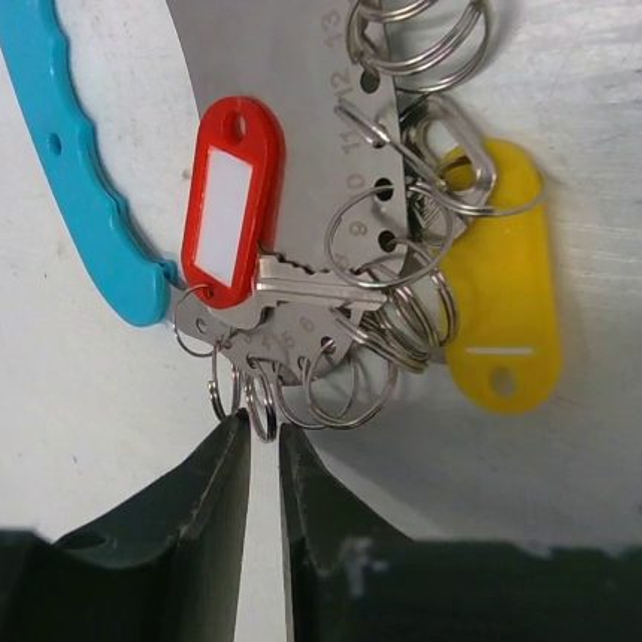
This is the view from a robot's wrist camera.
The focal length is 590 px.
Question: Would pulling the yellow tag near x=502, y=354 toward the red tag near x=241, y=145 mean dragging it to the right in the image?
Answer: No.

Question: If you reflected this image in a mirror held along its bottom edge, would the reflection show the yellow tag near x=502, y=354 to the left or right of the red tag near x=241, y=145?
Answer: Right.

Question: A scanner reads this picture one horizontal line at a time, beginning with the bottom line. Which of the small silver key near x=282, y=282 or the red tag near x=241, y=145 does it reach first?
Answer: The small silver key.

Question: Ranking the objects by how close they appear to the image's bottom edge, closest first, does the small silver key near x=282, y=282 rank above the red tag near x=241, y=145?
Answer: Yes.

